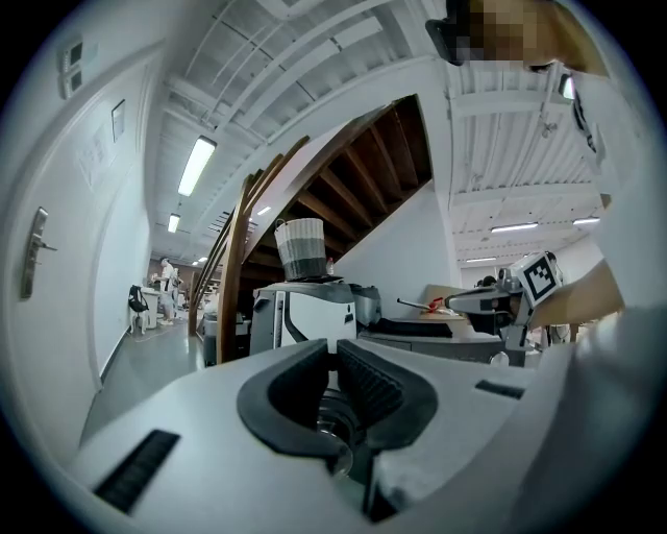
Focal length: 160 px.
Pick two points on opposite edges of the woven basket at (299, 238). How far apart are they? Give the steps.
Actual span ≈ 33.6 cm
Edge pixels: (279, 250), (324, 246)
Span in the image = √((324 - 279)² + (250 - 246)²) = 45 px
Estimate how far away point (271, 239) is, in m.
1.466
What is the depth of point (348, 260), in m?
2.271
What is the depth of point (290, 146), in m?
1.280
